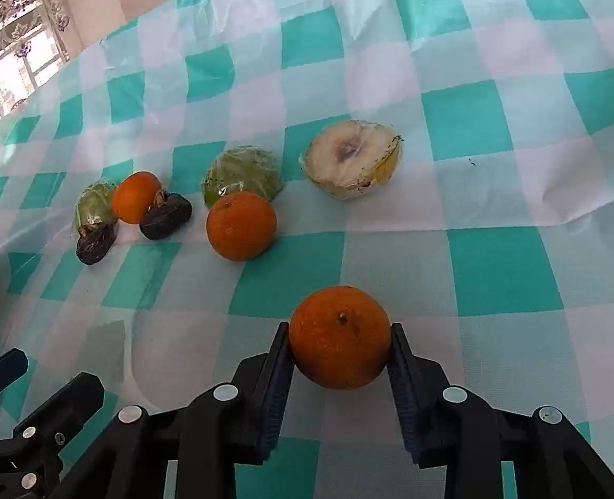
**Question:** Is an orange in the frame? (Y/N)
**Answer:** Y

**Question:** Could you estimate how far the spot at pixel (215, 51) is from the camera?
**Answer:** 11 inches

